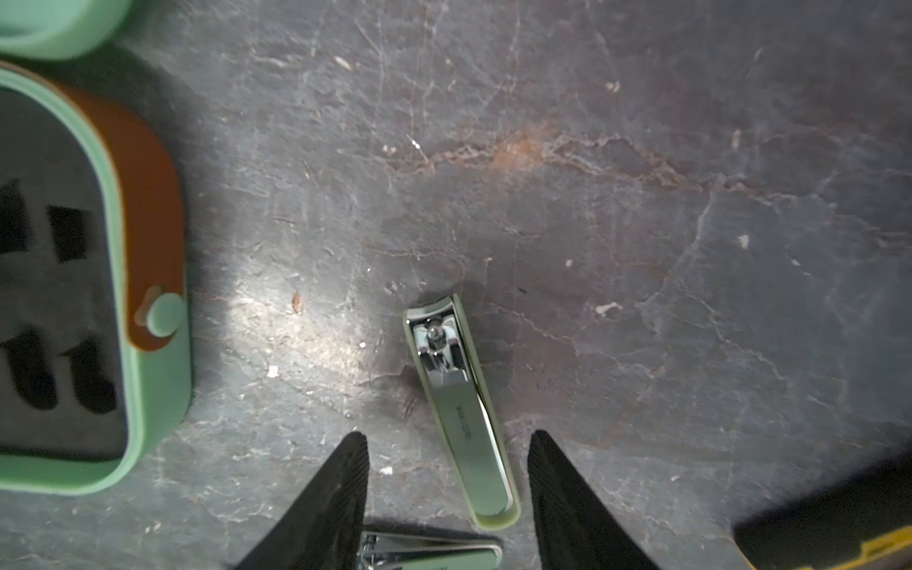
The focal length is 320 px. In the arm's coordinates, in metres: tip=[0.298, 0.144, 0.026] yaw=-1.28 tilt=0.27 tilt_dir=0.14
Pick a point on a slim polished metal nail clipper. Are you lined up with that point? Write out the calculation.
Slim polished metal nail clipper: pixel (459, 404)
Going straight down, the gripper lands at: (448, 425)
Gap right in the image ~ 0.004 m
Gap up in the image ~ 0.008 m
Image right, in the arm's axes = (cos(yaw), sin(yaw)) = (cos(-1.28), sin(-1.28)) = (0.287, -0.958)
Image up, in the arm's axes = (-sin(yaw), cos(yaw)) = (0.958, 0.287)
Move = gap right * image right + gap up * image up = 0.004 * (0.287, -0.958) + 0.008 * (0.958, 0.287) = (0.009, -0.002) m
Target = tip + move = (0.298, 0.144) + (0.009, -0.002) = (0.307, 0.142) m
Length of the move = sqrt(0.009**2 + (-0.002)**2) = 0.009 m
Lined up (within 0.02 m)? 0.009 < 0.02, so yes
